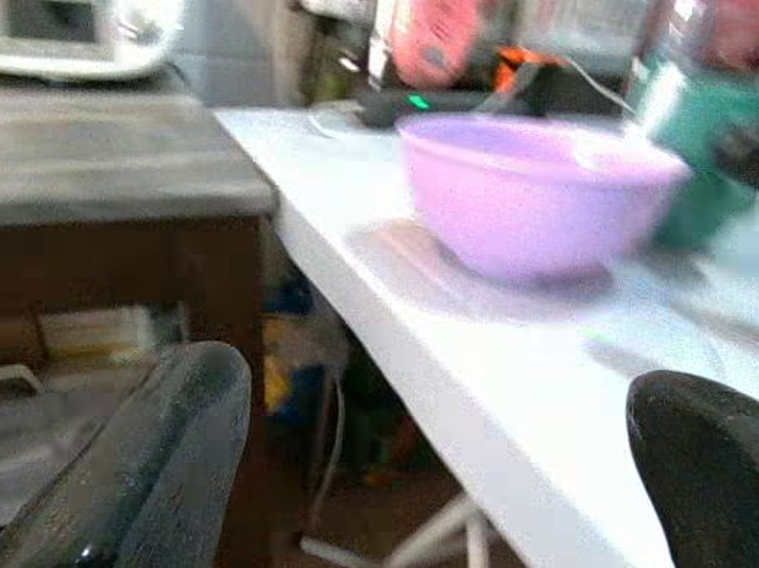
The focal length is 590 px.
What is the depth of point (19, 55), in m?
0.639
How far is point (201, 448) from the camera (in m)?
0.077
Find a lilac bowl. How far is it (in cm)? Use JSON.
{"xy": [531, 198], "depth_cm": 26.0}
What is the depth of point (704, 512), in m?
0.078
